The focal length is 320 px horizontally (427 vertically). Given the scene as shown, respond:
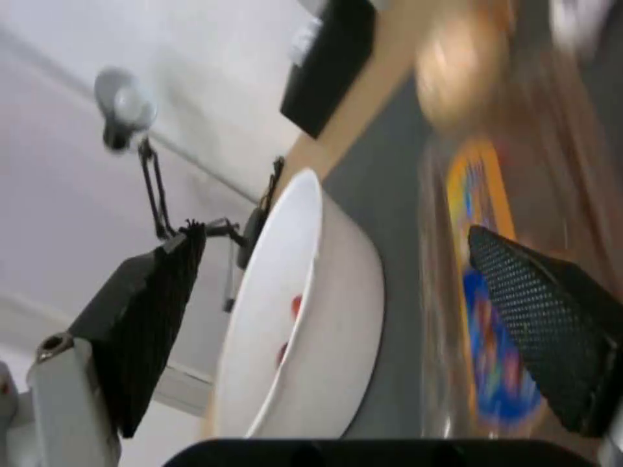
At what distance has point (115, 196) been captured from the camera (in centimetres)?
96.9

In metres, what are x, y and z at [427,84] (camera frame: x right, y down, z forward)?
(0.103, -0.097, 0.277)

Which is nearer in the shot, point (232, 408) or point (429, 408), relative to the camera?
point (429, 408)

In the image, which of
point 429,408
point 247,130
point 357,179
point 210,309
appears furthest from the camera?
point 210,309

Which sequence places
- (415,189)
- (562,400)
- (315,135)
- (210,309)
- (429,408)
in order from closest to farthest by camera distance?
(562,400), (429,408), (415,189), (315,135), (210,309)

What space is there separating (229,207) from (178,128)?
26.3 centimetres

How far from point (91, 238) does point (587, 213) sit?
113.1 centimetres

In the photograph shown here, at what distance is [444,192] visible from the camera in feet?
0.940

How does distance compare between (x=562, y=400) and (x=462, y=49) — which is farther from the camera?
(x=462, y=49)

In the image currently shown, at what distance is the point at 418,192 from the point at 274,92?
571mm

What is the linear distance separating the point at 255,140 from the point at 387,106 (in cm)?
53.4

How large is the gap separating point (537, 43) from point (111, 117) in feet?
2.549

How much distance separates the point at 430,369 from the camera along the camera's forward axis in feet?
0.791

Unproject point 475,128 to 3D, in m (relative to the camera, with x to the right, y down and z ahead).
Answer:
(0.148, -0.069, 0.282)

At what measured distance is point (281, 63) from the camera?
75.2 cm

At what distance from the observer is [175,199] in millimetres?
1068

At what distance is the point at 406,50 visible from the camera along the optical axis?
0.475m

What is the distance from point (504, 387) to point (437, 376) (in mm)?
54

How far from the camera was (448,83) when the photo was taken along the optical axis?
26.2cm

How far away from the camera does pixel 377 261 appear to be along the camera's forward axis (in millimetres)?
330

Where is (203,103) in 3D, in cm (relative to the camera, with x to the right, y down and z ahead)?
(-29.7, -26.4, 86.9)

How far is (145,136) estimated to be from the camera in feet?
2.670

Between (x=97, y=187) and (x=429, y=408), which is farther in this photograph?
(x=97, y=187)
